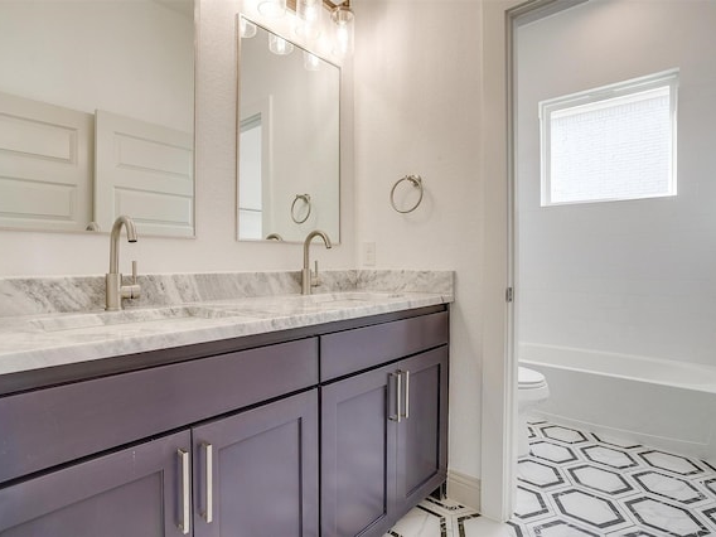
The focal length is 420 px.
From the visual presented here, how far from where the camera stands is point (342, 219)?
2086 mm

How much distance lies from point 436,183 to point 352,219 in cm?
49

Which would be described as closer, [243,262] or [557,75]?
[243,262]

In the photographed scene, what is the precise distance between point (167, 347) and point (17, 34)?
1013 mm

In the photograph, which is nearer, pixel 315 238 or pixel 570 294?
pixel 315 238

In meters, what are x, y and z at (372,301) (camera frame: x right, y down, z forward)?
(0.05, 0.12, 1.50)

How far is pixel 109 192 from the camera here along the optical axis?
4.15 ft

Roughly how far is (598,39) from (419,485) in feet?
10.1

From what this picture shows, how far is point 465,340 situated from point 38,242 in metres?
1.51

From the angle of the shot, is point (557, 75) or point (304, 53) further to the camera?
point (557, 75)

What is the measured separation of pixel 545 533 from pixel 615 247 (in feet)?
6.77

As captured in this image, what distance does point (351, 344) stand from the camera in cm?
127

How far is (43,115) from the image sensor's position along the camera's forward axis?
3.78 feet

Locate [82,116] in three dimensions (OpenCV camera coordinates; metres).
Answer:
(-0.82, -0.45, 1.22)

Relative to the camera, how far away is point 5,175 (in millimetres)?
1085

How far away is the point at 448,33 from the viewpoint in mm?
1813

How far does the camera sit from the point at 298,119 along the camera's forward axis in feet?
6.27

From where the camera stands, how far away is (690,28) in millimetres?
2606

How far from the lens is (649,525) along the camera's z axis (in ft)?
5.24

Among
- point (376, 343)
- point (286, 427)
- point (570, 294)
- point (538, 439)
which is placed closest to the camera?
point (286, 427)

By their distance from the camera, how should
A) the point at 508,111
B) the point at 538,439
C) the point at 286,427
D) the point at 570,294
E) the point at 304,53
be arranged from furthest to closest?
1. the point at 570,294
2. the point at 538,439
3. the point at 304,53
4. the point at 508,111
5. the point at 286,427

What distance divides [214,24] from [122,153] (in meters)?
0.62

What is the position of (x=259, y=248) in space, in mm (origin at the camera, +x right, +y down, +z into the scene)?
(-405, -80, 1703)
